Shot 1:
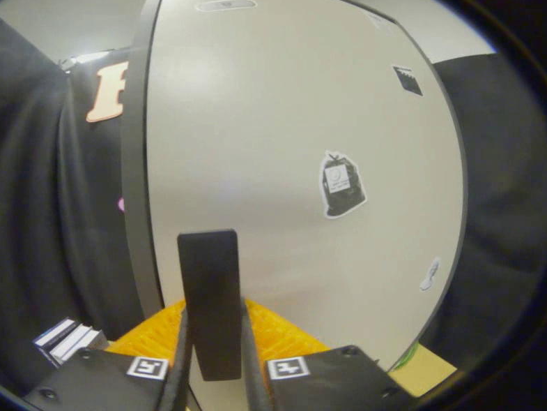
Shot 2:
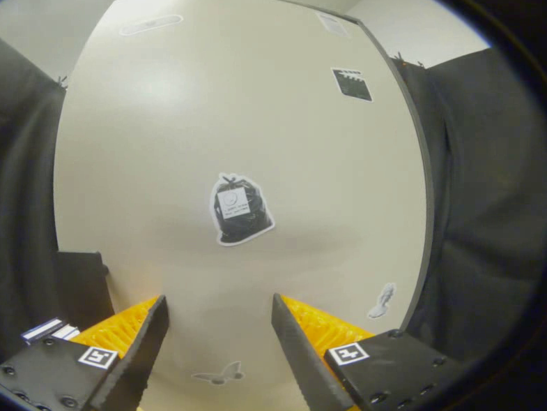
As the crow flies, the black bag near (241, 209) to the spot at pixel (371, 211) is 4.3 inches.
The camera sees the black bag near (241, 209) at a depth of 6.2 inches.
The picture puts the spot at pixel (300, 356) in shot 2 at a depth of 3.5 inches.
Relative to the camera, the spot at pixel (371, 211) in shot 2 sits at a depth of 7.1 inches.
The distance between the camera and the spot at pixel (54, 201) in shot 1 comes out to 21.8 inches.
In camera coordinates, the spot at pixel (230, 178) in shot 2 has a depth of 6.2 inches.
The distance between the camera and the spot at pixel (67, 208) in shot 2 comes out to 5.0 inches.
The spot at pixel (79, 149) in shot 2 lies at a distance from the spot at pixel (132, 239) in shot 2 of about 3.9 inches.
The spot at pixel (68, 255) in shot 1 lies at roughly 22.7 inches from the camera.
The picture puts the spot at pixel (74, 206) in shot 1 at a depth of 22.9 inches.
